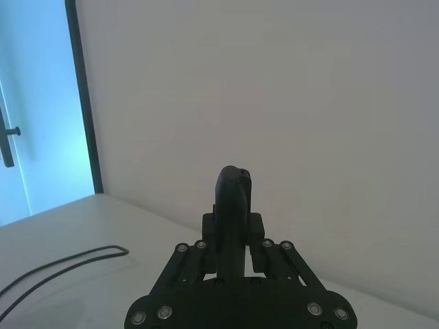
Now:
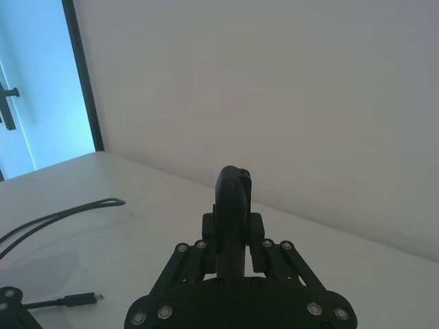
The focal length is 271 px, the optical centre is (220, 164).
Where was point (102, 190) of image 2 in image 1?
[104, 237]
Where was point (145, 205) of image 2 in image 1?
[146, 253]
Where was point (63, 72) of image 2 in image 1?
[67, 117]
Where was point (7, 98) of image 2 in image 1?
[8, 136]
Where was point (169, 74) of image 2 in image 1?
[171, 128]
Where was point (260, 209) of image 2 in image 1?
hidden
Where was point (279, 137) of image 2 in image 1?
[272, 191]
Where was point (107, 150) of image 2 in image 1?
[106, 193]
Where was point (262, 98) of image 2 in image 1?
[256, 156]
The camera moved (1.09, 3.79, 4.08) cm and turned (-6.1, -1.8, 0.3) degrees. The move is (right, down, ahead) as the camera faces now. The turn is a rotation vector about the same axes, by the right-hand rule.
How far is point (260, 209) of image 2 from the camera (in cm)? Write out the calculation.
Same point in image 1: hidden, so can't triangulate
Depth ~ 41.5 cm
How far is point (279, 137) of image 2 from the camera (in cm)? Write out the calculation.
Same point in image 1: (272, 191)
Lens distortion: small
With the camera's turn undone = (272, 191) rotated by (6.1, 1.8, -0.3) degrees = (281, 162)
Shift in y = 162 - 137 = 25 px
Pixels from centre = 162 - 164 = -2 px
Depth = (focal length * move down - pixels from centre * move ahead) / shift = (271 * 3.79 - (-2) * 4.08) / 25 = (1027.09 - (-8.16)) / 25 = 1035.25 / 25 = 41.4 cm
